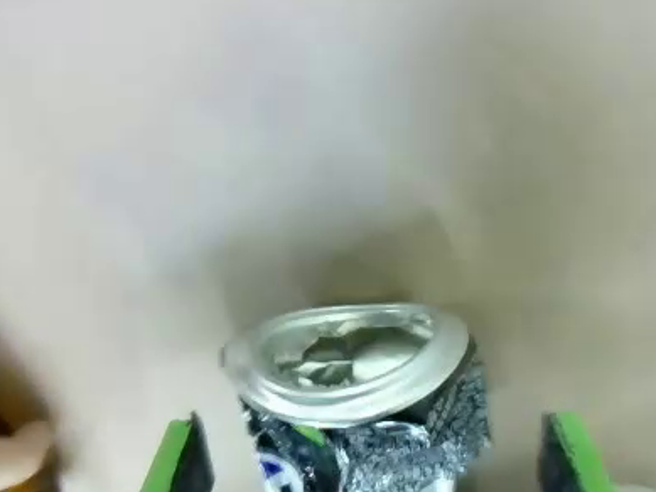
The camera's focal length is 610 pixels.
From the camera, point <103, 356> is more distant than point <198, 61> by 2 inches.
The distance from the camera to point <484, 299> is 7 inches.
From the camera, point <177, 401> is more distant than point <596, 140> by 3 inches.
